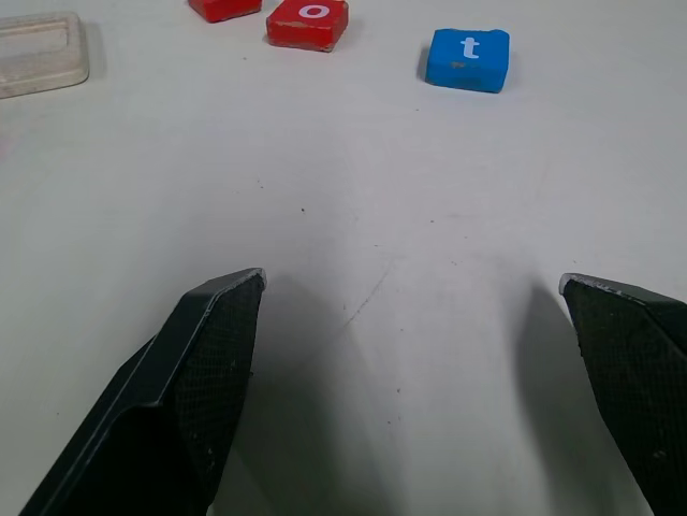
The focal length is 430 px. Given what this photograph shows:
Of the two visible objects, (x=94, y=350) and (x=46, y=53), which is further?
(x=46, y=53)

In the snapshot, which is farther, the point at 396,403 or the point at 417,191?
the point at 417,191

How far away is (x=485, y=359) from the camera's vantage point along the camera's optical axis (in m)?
0.096

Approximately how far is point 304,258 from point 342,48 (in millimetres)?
115

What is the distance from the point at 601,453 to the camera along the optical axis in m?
0.084

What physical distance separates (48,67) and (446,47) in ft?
0.516

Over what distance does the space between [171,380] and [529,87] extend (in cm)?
17.0

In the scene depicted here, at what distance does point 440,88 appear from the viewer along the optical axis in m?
0.166

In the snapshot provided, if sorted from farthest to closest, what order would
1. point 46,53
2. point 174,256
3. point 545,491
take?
point 46,53 → point 174,256 → point 545,491

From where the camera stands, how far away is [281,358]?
0.095 meters

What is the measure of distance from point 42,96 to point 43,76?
13 millimetres

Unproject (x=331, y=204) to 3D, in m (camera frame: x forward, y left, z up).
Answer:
(0.126, 0.002, 0.015)

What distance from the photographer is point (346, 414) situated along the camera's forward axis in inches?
3.49

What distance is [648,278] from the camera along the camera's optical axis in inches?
4.42

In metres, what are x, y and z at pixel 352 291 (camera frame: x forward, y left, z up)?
(0.107, -0.003, -0.009)

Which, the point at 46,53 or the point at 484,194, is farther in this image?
the point at 46,53

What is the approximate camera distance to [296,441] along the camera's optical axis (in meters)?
0.085

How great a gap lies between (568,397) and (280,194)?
91 mm

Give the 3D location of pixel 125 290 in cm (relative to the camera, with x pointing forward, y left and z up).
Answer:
(10.5, 5.3, -0.9)

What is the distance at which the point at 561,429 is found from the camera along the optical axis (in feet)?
0.285

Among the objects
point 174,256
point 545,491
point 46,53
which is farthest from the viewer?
point 46,53

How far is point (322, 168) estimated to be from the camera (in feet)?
0.444
